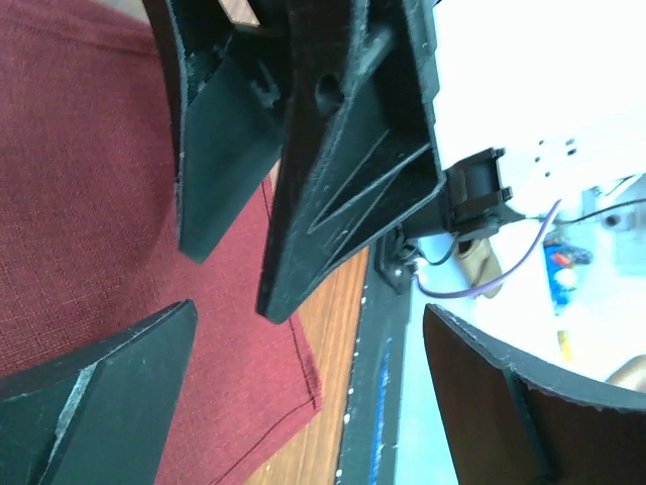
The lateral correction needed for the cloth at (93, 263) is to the left.
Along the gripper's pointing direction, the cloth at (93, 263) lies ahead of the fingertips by 0.024 m.
